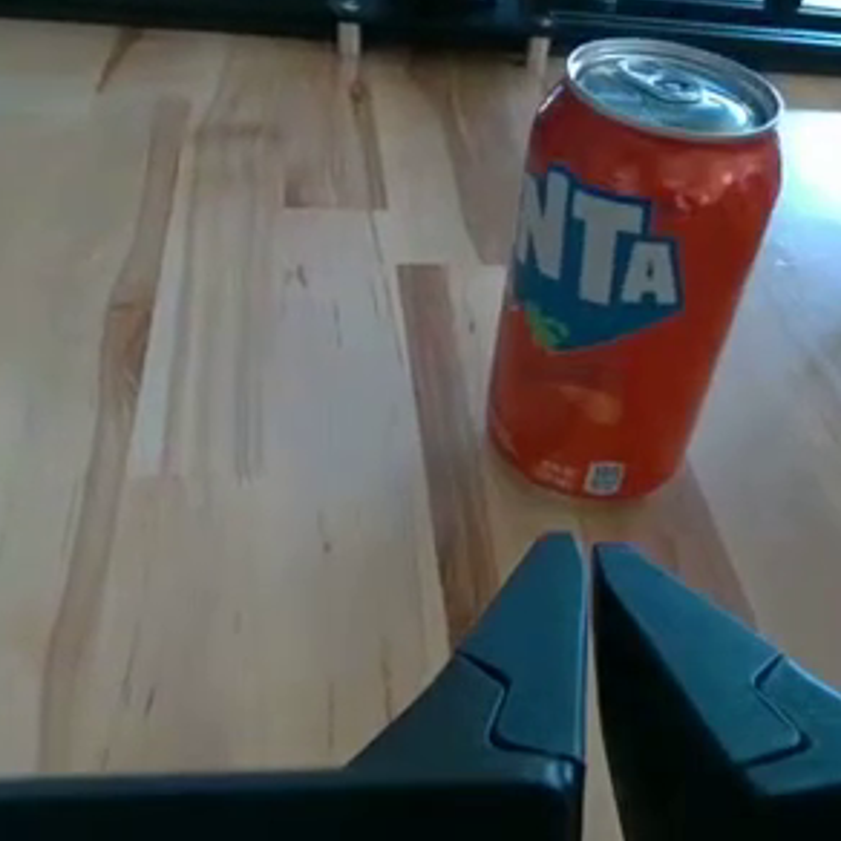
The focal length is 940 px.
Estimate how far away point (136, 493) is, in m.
0.27
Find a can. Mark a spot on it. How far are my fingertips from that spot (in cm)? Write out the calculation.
Where the fingertips would meet: at (611, 577), depth ≈ 10.9 cm
Can: at (652, 182), depth ≈ 21.9 cm
Ahead = object depth − fingertip depth = 21.9 − 10.9 = 11.0 cm
Right of the fingertips ≈ 2.0 cm
Down from the fingertips ≈ -7.4 cm
Straight-line distance = √(ahead² + right² + down²) = √(11.0² + 2.0² + (-7.4)²) = 13.4 cm
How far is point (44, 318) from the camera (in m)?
0.32
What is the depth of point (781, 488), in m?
0.31
